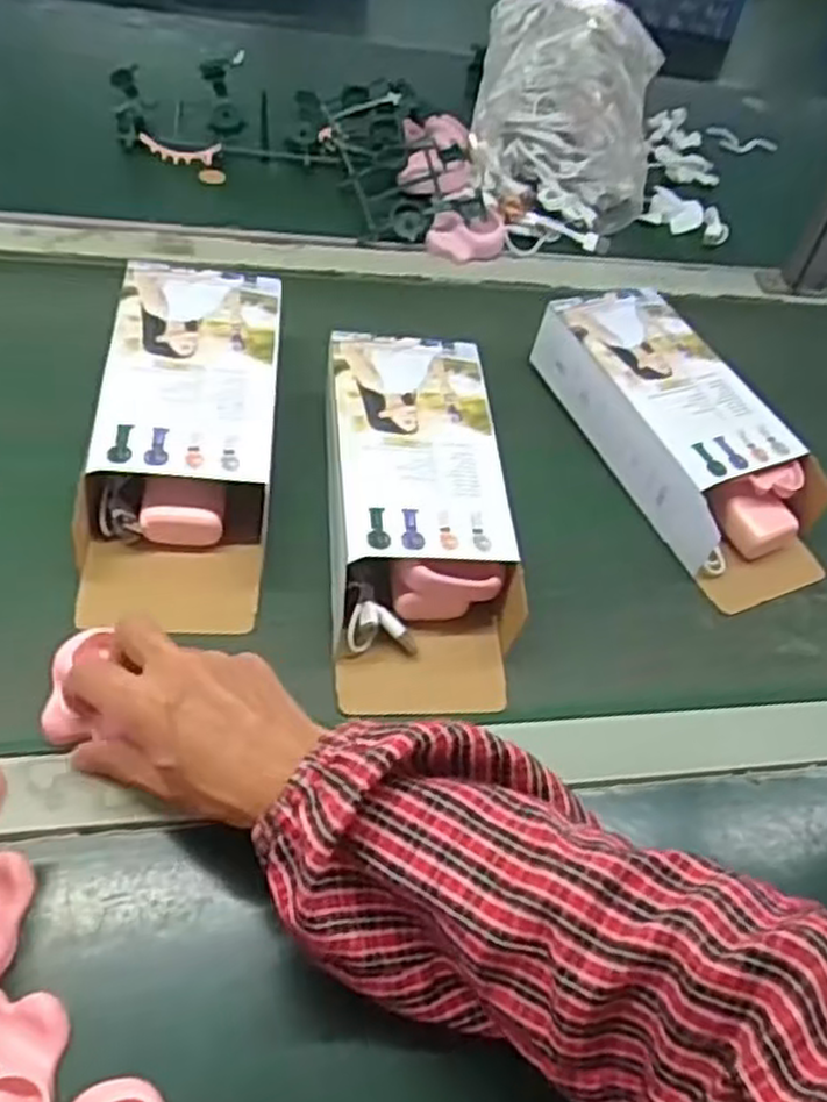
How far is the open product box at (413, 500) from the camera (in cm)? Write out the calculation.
Edges: (420, 338), (432, 715)
True span ≈ 23.1 cm
Apparent span = √((432 - 420)² + (715 - 338)²) = 377 px
Focal length ≈ 900 px
Depth = focal length × true span / apparent span = 900 × 23.1 / 377 = 55.1 cm
